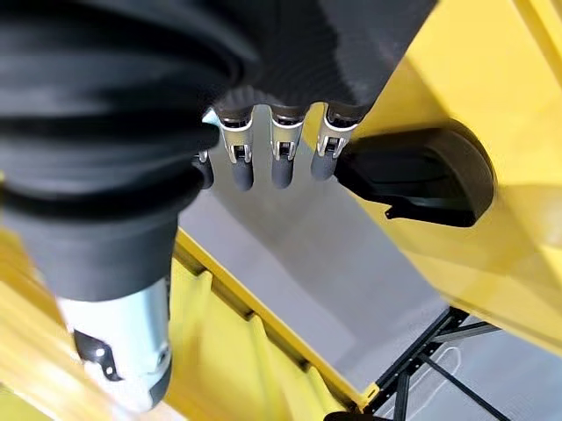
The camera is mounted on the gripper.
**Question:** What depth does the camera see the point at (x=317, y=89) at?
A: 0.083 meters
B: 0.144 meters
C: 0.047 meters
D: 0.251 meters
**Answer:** A

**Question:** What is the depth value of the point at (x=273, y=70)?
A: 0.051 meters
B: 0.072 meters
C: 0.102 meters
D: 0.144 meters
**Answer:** B

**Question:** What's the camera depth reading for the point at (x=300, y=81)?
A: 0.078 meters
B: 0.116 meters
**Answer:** A

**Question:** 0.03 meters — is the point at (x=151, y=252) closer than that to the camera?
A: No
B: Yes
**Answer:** A

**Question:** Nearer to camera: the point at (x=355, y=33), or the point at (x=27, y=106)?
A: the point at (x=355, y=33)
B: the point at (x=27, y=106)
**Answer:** B

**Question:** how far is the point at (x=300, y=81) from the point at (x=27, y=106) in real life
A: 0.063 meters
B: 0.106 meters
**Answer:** A

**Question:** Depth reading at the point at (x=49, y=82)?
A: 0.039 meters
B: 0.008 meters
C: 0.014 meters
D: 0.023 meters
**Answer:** A

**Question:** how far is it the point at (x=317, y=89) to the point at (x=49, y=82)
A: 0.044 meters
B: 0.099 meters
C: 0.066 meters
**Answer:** C

